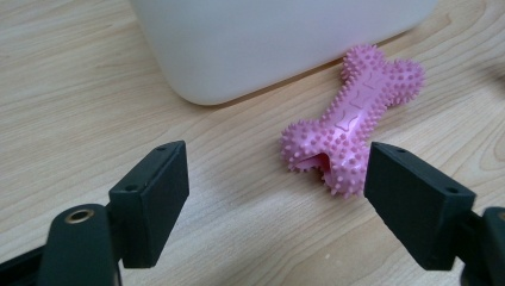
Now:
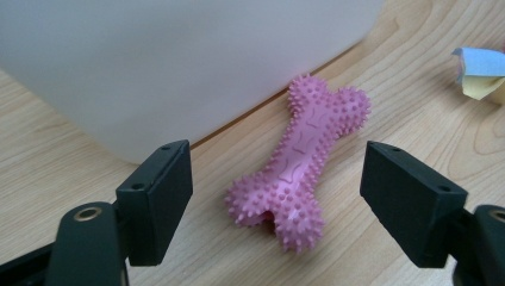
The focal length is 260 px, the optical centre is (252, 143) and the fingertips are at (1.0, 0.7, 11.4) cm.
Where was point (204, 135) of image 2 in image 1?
[259, 86]
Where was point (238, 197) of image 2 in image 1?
[297, 135]
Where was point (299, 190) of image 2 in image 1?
[355, 138]
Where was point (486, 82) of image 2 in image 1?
out of view
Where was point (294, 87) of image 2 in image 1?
[352, 54]
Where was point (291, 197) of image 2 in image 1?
[347, 142]
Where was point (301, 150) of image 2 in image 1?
[358, 105]
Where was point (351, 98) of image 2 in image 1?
[409, 68]
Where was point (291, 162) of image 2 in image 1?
[348, 114]
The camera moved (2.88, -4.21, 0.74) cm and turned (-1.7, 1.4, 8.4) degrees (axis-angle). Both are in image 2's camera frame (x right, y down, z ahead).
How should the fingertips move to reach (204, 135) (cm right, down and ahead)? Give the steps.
In image 1: (259, 86)
Lens distortion: small
With the camera's turn undone = (259, 86) rotated by (1.7, -1.4, -8.4) degrees = (244, 78)
Shift in y = 78 - 135 = -57 px
Pixels from centre = 78 - 143 = -65 px
Depth = (focal length * move down - pixels from centre * move ahead) / shift = (260 * (-4.21) - (-65) * 0.74) / (-57) = (-1094.6 - (-48.1)) / (-57) = -1046.5 / (-57) = 18.4 cm
Right of the camera = (x - centre x) * depth / focal length = (204 - 252) * 18.4 / 260 = -3.4 cm
Down from the camera = (y - centre y) * depth / focal length = (135 - 143) * 18.4 / 260 = -0.6 cm
From the fingertips = (right, down, depth) - fingertips = (-3.4, -0.6, 18.4) - (1.0, 0.7, 11.4) = (-4.4, -1.3, 7.0) cm
Between the fingers? no
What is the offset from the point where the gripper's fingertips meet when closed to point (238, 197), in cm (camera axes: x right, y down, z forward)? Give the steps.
In image 1: (297, 135)
Lens distortion: small
With the camera's turn undone = (297, 135) rotated by (1.7, -1.4, -8.4) degrees = (288, 121)
Shift in y = 121 - 197 = -76 px
Pixels from centre = 121 - 143 = -22 px
Depth = (focal length * move down - pixels from centre * move ahead) / shift = (260 * (-4.21) - (-22) * 0.74) / (-76) = (-1094.6 - (-16.28)) / (-76) = -1078.32 / (-76) = 14.2 cm
Right of the camera = (x - centre x) * depth / focal length = (238 - 252) * 14.2 / 260 = -0.8 cm
Down from the camera = (y - centre y) * depth / focal length = (197 - 143) * 14.2 / 260 = 2.9 cm
From the fingertips = (right, down, depth) - fingertips = (-0.8, 2.9, 14.2) - (1.0, 0.7, 11.4) = (-1.8, 2.2, 2.8) cm
Between the fingers? no
